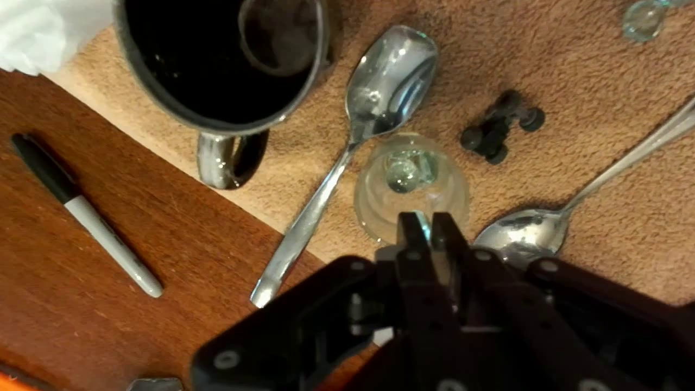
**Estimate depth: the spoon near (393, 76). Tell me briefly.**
Its depth is about 19.8 centimeters.

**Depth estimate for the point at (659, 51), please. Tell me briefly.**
20.0 centimeters, roughly.

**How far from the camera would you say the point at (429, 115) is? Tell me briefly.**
Somewhere near 21.9 centimeters.

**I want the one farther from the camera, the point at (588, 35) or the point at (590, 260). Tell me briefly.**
Looks like the point at (590, 260).

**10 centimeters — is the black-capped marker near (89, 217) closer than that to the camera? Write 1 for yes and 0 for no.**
0

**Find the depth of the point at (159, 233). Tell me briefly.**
Depth: 27.6 centimeters.

